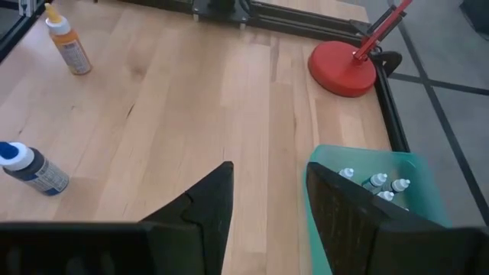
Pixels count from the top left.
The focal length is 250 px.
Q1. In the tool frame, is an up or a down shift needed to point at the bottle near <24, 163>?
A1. down

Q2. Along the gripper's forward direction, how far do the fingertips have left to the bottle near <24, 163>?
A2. 140 millimetres

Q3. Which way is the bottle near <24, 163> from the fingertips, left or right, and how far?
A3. 244 millimetres to the left

